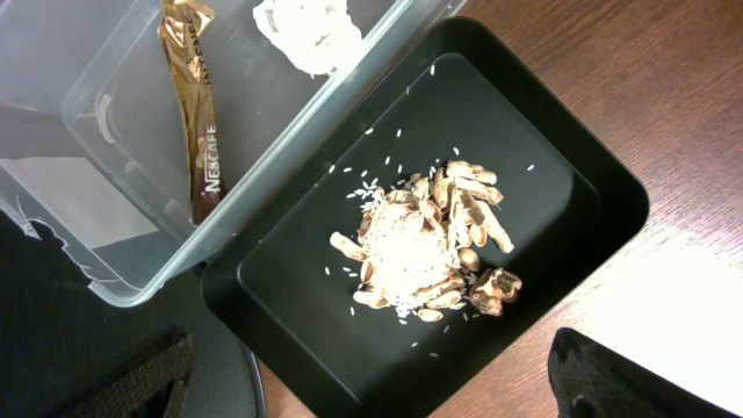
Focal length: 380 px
- the crinkled gold-brown wrapper near (x=200, y=125) forward distance from tips along the gripper's pointing direction: 0.202m
- the black tray near (x=478, y=108) lateral side vs the fingertips: Right
- the black tray near (x=478, y=108) approach depth from the jaw tips: 0.214m
- in-plane offset from the gripper's centerline to the crinkled gold-brown wrapper near (x=200, y=125): Left by 0.124m and up by 0.012m
